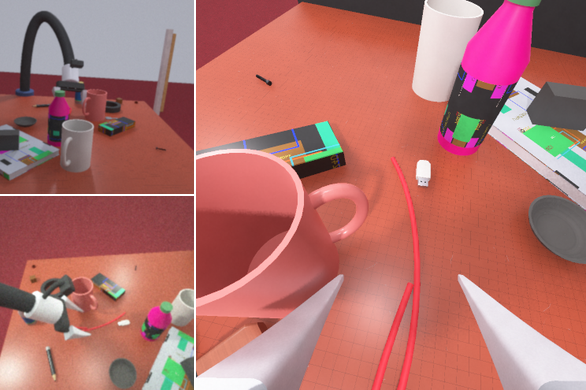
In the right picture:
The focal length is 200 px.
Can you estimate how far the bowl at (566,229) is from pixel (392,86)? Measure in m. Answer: 0.337 m
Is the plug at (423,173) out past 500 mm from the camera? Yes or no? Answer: no
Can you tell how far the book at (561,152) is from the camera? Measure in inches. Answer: 10.7 in
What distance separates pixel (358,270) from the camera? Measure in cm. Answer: 18.8 cm
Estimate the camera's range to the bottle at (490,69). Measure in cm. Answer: 18.7 cm
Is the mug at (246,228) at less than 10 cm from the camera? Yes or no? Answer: no
